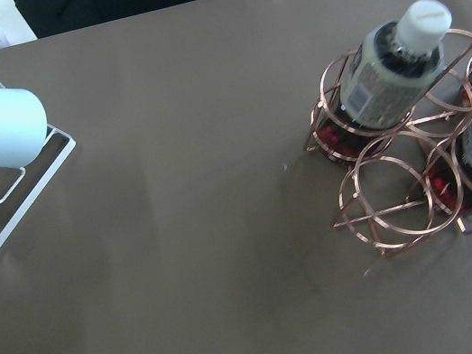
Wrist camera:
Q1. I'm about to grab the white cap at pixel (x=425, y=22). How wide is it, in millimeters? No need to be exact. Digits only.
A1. 31

